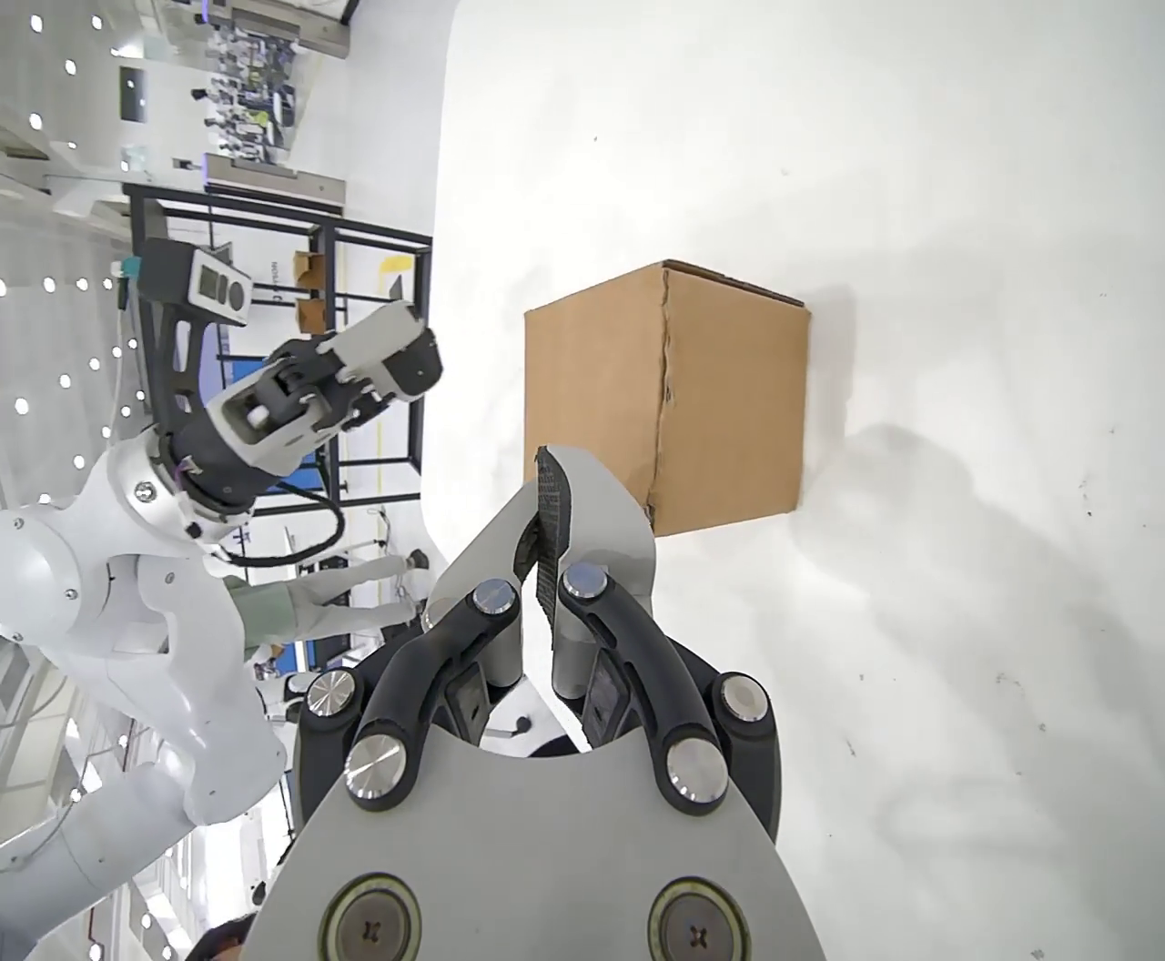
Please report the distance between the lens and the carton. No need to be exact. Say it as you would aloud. thirteen centimetres
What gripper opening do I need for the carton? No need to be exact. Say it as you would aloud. eleven centimetres
